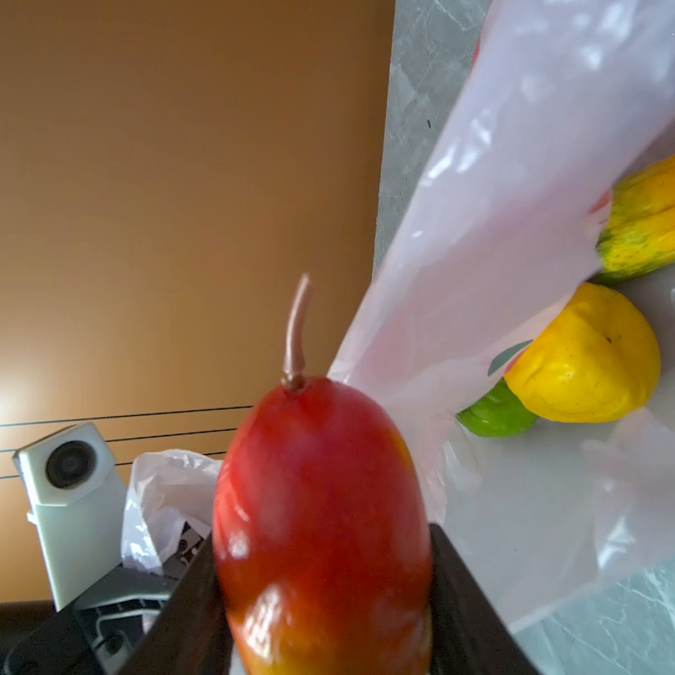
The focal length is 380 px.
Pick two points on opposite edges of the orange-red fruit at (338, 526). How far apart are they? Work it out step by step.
Physical size ≈ 4.1 cm
Endpoints: (213, 526), (427, 526)
Size in the image = 427 − 213 = 214 px
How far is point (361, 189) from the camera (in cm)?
60.6
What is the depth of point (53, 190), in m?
0.476
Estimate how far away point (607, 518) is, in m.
0.239
